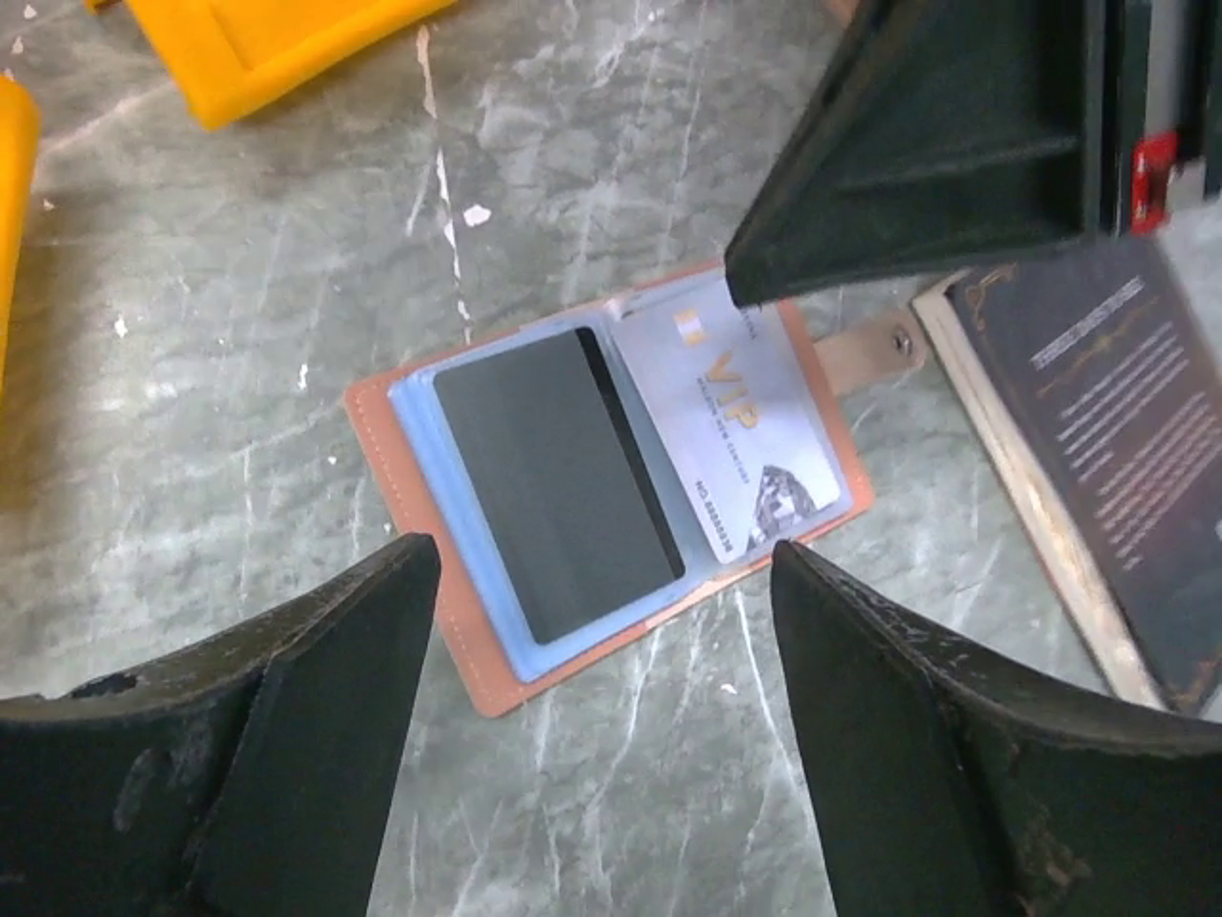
estimated width of the dark grey card seen at (537, 419): 52 mm.
viewer distance to the card holder seen at (396, 411): 214 mm.
the dark grey card seen at (537, 419) span: 85 mm.
